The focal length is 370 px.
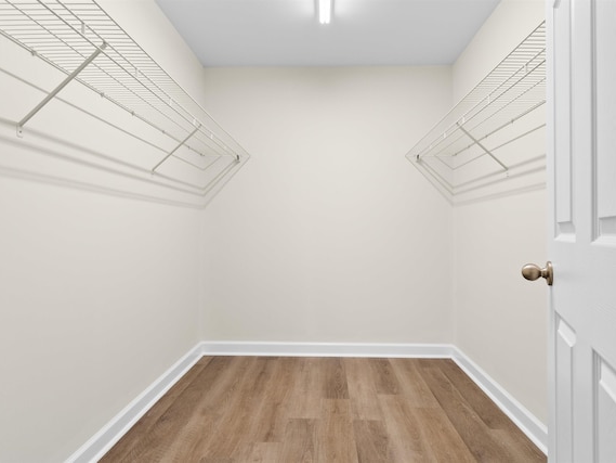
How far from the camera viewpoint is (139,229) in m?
1.99

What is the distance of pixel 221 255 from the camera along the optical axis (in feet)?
9.90

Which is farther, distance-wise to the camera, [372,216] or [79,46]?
[372,216]

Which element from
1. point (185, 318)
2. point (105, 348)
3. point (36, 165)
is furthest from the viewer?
point (185, 318)

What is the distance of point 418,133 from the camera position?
115 inches

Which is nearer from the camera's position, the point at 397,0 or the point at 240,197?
the point at 397,0

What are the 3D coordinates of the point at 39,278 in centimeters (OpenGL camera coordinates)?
(-94, -16, -131)

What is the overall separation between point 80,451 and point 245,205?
1.89 meters

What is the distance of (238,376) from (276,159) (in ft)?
5.38

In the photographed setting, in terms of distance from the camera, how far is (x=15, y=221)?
1.22 metres

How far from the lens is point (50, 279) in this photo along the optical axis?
1364mm

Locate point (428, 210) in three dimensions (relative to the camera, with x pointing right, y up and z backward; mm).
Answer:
(960, 164, -2905)

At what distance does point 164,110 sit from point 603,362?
232cm

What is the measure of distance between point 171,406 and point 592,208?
2168 millimetres

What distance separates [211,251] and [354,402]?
1630mm

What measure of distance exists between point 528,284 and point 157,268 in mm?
2054

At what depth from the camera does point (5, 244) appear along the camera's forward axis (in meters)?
1.18

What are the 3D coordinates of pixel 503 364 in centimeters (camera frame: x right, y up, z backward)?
(112, -76, -207)

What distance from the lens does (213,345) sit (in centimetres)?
299

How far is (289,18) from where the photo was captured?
2307mm

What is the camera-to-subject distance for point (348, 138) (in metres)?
2.93

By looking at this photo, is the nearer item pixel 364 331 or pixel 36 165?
pixel 36 165

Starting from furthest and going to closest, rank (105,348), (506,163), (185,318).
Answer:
(185,318), (506,163), (105,348)
